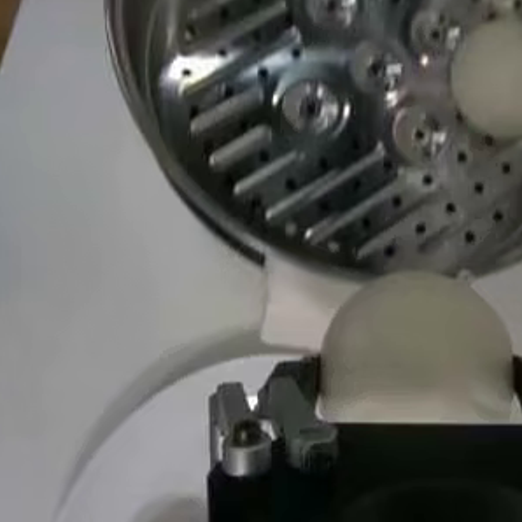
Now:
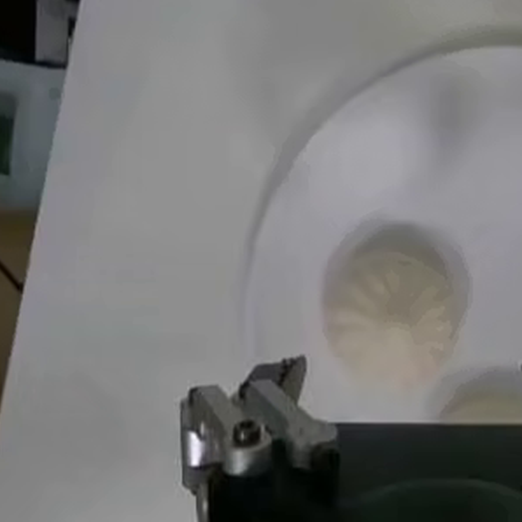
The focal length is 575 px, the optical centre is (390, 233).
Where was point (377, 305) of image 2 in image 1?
out of view
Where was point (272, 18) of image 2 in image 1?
[88, 322]
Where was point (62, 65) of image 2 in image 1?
out of view
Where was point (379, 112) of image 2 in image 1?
[169, 406]
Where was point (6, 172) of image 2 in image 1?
out of view
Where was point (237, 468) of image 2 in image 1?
on the gripper
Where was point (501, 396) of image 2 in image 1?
out of view
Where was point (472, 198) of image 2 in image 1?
hidden
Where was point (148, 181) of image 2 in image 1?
out of view
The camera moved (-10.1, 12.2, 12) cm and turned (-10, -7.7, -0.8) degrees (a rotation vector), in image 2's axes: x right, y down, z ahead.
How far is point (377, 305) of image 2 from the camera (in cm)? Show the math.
Same point in image 1: out of view, so can't triangulate
Estimated depth ≈ 35.3 cm
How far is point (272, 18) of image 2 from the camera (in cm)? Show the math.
Same point in image 1: (88, 322)
Lens distortion: small
With the camera's turn undone = (88, 322) rotated by (10, 7.7, 0.8) degrees = (183, 215)
Shift in y = 215 - 18 = 197 px
Pixels from centre = 215 - 233 = -18 px
Depth = (focal length * move down - pixels from centre * move ahead) / shift = (575 * 12.2 - (-18) * 12) / 197 = (7015 - (-216)) / 197 = 7231 / 197 = 36.7 cm
